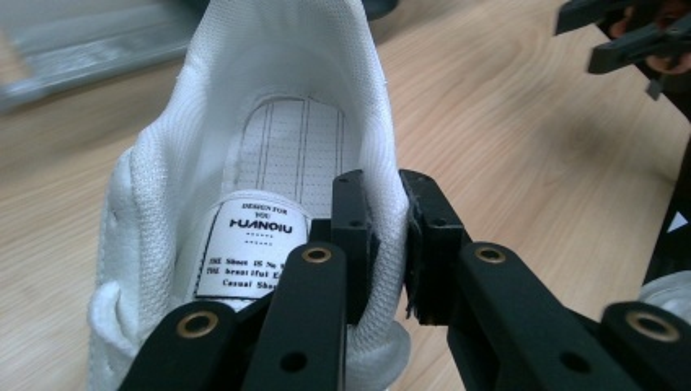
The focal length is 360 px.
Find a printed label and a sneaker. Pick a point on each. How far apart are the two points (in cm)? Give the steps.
Printed label: pixel (259, 227), depth ≈ 10.0 cm
Sneaker: pixel (274, 119), depth ≈ 16.7 cm
Gap in the image plane ≈ 4.6 cm
Depth gap = 16.7 - 10.0 = 6.7 cm
Straight-line distance = sqrt(gap in the image plane^2 + depth gap^2) = sqrt(4.6^2 + 6.7^2) = 8.1 cm
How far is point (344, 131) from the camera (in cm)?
16.4
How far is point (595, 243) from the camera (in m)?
0.33
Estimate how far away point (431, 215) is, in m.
0.08
